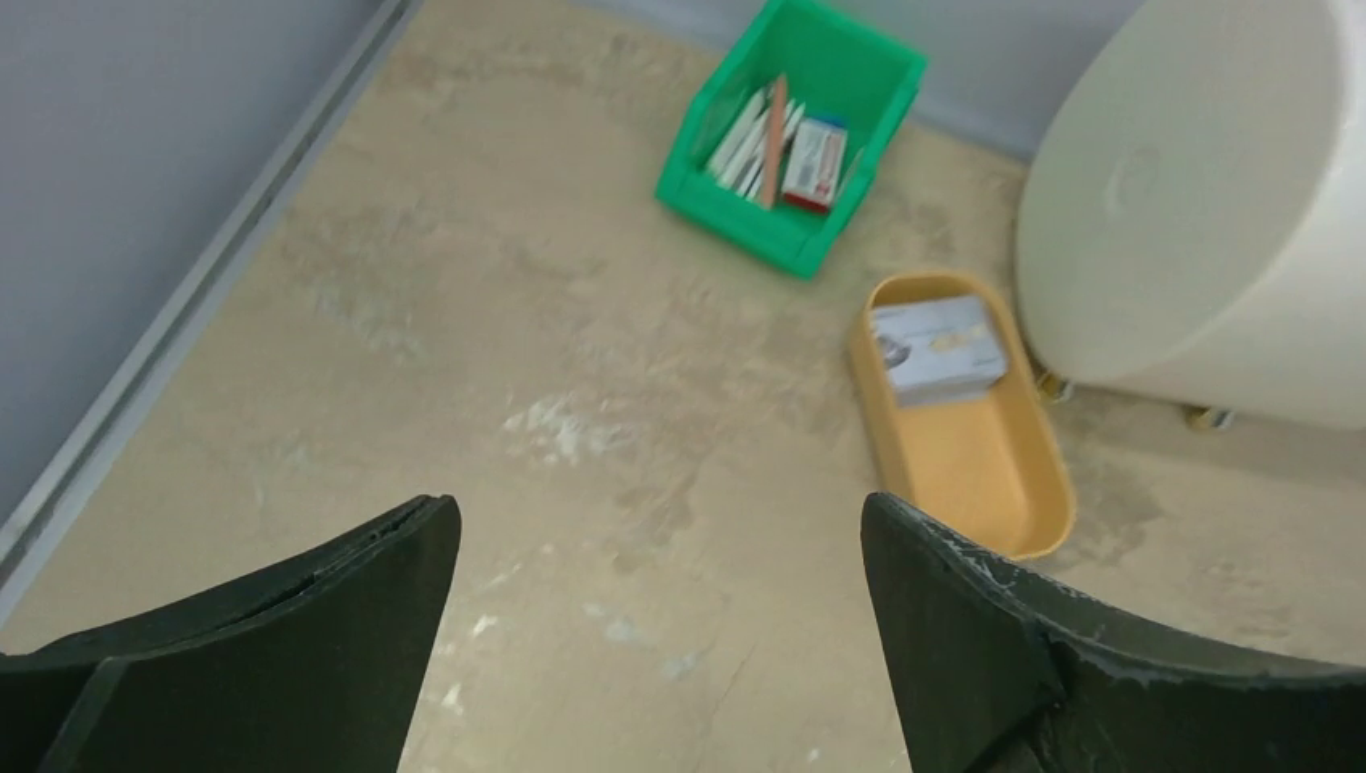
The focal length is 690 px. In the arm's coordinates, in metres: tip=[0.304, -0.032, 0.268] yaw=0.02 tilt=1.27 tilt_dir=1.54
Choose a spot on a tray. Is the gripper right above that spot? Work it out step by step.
Tray: at (970, 459)
Spot straight below the gripper: (595, 633)
Offset right in the picture: about 0.237 m
Offset up in the picture: about 0.112 m
Picture right, in the arm's axes = (cos(yaw), sin(yaw)) = (cos(0.02), sin(0.02)) = (1.000, 0.020)
Picture up, in the arm's axes = (-sin(yaw), cos(yaw)) = (-0.020, 1.000)
Move = offset right * picture right + offset up * picture up = 0.237 * (1.000, 0.020) + 0.112 * (-0.020, 1.000) = (0.235, 0.117) m
New position = tip + move = (0.304, -0.032) + (0.235, 0.117) = (0.539, 0.085) m
Distance to move = sqrt(0.235^2 + 0.117^2) = 0.263 m
Lined up (within 0.02 m)? 0.263 >= 0.02, so no
